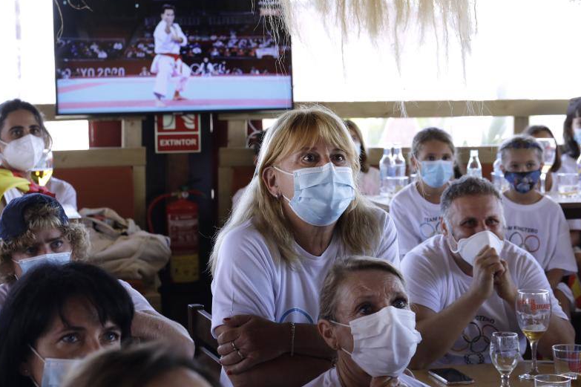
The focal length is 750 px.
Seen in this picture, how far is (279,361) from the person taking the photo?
199 centimetres

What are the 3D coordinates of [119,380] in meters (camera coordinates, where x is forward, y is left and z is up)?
(0.71, 0.16, -0.18)

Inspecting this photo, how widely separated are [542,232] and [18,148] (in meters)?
2.61

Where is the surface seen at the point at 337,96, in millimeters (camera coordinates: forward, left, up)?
(5598, -350, 727)

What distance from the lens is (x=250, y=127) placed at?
576cm

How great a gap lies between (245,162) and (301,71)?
2.68ft

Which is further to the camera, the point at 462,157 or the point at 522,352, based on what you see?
the point at 462,157

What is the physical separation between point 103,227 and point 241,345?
123 inches

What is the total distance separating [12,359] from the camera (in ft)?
5.28

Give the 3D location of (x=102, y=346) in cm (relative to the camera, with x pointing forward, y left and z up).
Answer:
(163, 41, -33)

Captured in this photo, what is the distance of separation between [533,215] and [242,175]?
2.54 meters

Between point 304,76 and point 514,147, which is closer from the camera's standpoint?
point 514,147

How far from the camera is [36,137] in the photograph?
3.75 metres

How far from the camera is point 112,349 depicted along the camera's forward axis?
778mm

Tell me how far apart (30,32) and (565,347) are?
14.9ft

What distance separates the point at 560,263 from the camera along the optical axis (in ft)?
11.9

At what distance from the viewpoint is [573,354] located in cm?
190

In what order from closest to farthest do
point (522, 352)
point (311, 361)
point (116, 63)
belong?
point (311, 361), point (522, 352), point (116, 63)

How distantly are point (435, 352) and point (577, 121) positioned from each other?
352 centimetres

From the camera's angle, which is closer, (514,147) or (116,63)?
(514,147)

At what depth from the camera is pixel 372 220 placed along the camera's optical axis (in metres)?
2.30

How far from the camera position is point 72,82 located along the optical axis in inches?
208

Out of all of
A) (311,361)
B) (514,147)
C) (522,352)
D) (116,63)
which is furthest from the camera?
(116,63)
